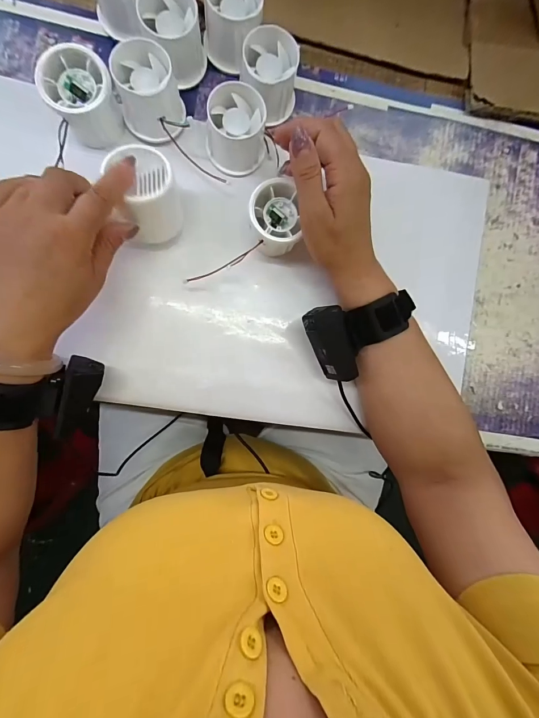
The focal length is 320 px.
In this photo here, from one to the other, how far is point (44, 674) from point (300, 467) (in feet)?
1.03

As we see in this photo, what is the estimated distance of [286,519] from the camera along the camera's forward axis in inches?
8.70

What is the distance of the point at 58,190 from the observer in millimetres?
230

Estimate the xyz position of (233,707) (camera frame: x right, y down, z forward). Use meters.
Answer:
(-0.015, 0.149, 0.137)

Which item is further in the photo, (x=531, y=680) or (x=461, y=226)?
(x=461, y=226)

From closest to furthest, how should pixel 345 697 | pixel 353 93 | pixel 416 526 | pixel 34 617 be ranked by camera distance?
1. pixel 345 697
2. pixel 34 617
3. pixel 416 526
4. pixel 353 93

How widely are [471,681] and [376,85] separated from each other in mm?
485

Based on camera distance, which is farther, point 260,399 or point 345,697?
point 260,399

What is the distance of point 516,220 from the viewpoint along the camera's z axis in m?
0.36

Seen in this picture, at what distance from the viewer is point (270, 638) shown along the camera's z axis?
171 mm

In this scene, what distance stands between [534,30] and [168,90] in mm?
396

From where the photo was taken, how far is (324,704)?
5.49 inches

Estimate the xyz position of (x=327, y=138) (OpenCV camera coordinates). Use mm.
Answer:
(43, -165, 239)

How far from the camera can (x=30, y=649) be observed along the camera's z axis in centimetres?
15.8

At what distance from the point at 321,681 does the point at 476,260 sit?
38.6 centimetres

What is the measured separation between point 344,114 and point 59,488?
1.05 meters

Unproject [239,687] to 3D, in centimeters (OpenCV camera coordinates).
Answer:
(-1.3, 14.7, 14.4)

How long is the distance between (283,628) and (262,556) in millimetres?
37

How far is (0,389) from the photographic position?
0.741 feet

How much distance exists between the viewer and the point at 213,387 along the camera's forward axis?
1.060 ft

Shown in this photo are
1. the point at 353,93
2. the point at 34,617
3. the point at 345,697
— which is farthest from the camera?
the point at 353,93

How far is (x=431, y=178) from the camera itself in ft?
1.13

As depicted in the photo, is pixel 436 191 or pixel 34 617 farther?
pixel 436 191
